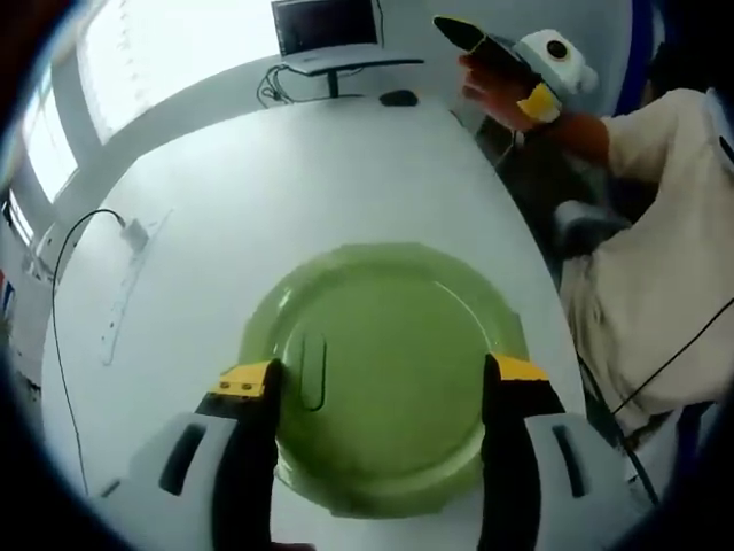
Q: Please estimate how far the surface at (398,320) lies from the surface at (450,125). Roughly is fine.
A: 480 mm.
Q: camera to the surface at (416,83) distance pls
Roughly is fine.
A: 842 mm.
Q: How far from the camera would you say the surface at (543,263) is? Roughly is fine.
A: 235 mm.
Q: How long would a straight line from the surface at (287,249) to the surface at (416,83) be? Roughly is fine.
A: 1027 mm.
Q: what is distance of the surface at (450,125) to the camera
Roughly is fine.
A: 444 mm.
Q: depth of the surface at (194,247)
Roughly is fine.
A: 263 mm.
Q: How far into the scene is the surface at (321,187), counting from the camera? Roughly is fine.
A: 315 mm.
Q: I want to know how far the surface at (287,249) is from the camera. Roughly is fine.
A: 254 mm.
